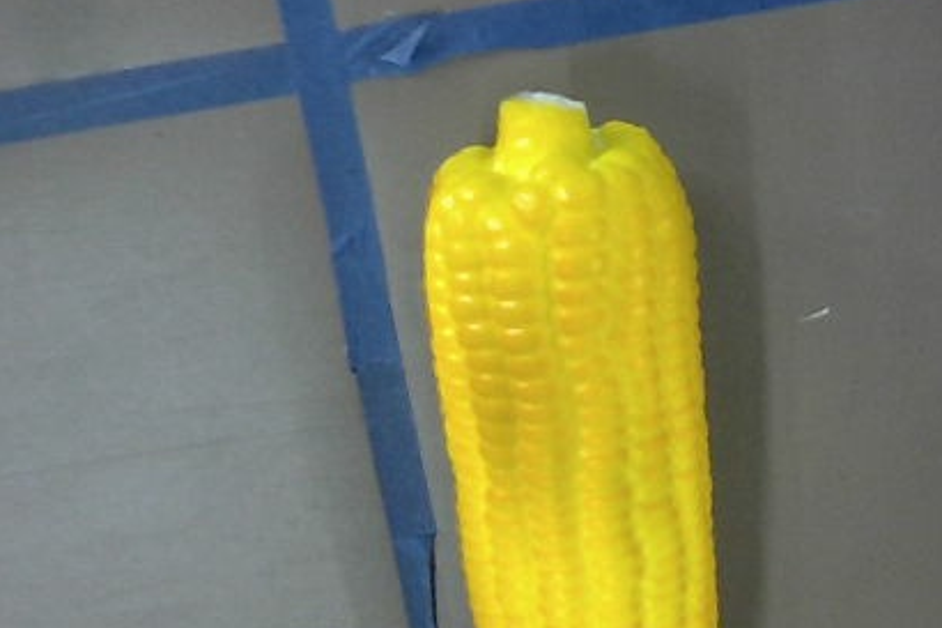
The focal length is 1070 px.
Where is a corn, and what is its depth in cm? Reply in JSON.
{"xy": [561, 242], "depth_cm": 17.1}
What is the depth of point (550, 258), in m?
0.17
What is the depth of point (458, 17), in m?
0.20
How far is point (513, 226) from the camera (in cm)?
17.1
